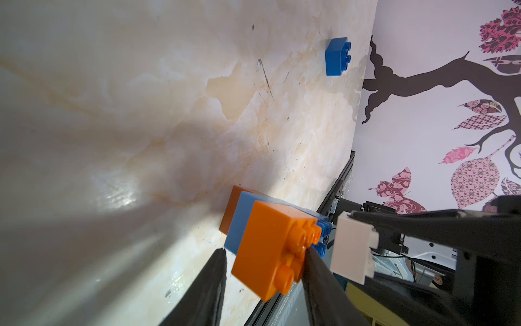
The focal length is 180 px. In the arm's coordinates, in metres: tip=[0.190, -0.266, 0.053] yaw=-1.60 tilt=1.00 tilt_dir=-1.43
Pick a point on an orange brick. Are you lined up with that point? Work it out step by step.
Orange brick: at (283, 230)
Going straight down, the gripper lands at: (210, 230)
Gap right in the image ≈ -0.008 m (measured parallel to the ground, though from here the point appears right of the landing spot)
Gap up in the image ≈ 0.030 m
Image right, in the arm's axes = (cos(yaw), sin(yaw)) = (cos(-1.60), sin(-1.60)) = (-0.029, -1.000)
Image up, in the arm's axes = (-sin(yaw), cos(yaw)) = (1.000, -0.029)
Move = gap right * image right + gap up * image up = -0.008 * (-0.029, -1.000) + 0.030 * (1.000, -0.029) = (0.030, 0.007) m
Goal = tip + move = (0.190, -0.266) + (0.030, 0.007) = (0.220, -0.259) m
Distance to move = sqrt(0.030^2 + 0.007^2) = 0.031 m
Lined up (within 0.02 m)? 0.031 >= 0.02, so no
